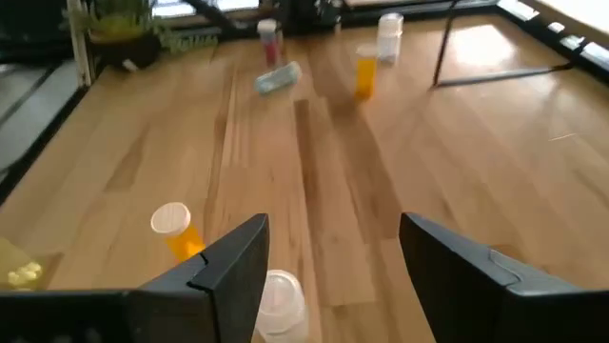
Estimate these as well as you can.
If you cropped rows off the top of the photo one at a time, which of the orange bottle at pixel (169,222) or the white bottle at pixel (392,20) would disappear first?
the white bottle
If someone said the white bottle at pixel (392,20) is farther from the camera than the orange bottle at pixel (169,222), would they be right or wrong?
right
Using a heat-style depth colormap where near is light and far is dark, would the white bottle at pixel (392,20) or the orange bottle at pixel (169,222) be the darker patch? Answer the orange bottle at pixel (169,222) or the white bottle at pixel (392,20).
the white bottle
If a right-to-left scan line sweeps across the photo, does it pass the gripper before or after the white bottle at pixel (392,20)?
after
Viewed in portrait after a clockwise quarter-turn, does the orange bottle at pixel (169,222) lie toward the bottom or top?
top
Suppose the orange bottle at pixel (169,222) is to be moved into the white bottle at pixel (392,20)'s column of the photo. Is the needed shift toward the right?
yes
